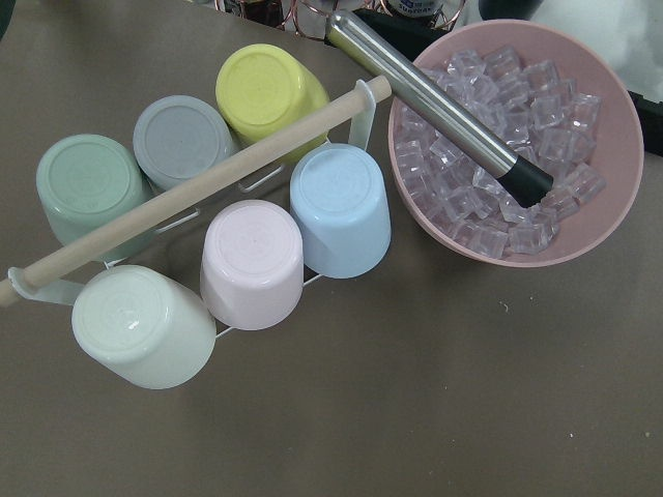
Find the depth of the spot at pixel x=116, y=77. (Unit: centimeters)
46.2

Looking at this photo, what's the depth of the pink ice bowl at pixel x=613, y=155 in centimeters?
39.4

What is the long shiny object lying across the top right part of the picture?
A metal rod with a black tip, like a muddler

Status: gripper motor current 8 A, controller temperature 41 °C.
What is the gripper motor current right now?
The gripper motor current is 8 A.

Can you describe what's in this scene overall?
A rack with a wooden bar across the top holds six upside-down cups in different colours on a grey-brown surface. Next to it is a round container full of clear cubes with a metal, black-tipped rod resting on it. A few wires and other items show along the top edge.

